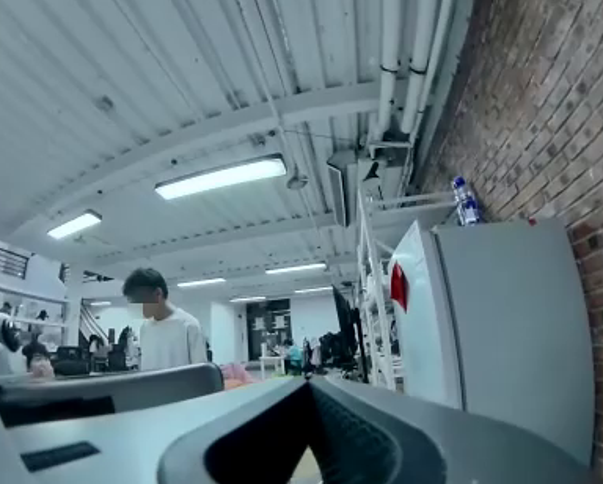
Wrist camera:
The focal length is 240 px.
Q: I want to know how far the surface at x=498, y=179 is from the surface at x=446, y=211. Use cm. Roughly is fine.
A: 36
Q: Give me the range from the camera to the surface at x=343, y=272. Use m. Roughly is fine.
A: 4.22
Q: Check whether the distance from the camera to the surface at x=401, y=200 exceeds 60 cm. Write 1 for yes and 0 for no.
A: 1
